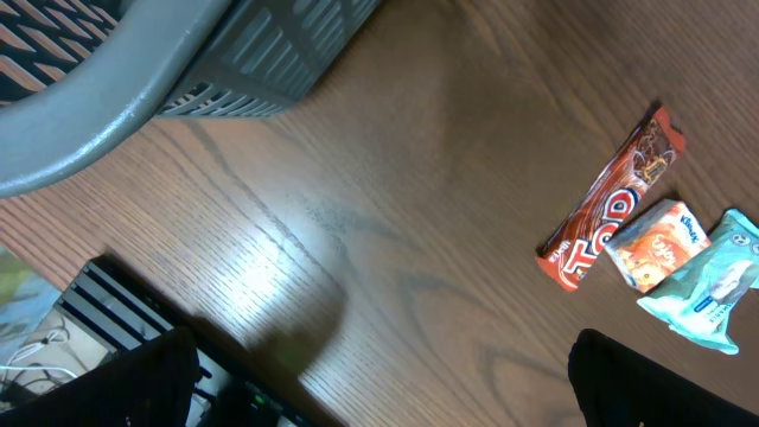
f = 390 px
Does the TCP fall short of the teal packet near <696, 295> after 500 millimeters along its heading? nope
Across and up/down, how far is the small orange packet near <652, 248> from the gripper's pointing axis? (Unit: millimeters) 237 millimeters to the right and 102 millimeters down
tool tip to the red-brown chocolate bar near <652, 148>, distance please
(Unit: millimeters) about 351 millimeters
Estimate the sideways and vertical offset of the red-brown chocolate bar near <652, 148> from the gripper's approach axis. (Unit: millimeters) 238 millimeters to the right and 24 millimeters down
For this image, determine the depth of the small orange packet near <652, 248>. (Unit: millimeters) about 334 millimeters
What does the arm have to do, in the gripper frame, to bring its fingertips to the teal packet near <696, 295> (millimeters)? 277 millimeters to the right, 140 millimeters down and 200 millimeters forward
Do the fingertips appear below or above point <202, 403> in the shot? above
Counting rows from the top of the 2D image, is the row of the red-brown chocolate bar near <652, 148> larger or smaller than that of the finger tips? smaller
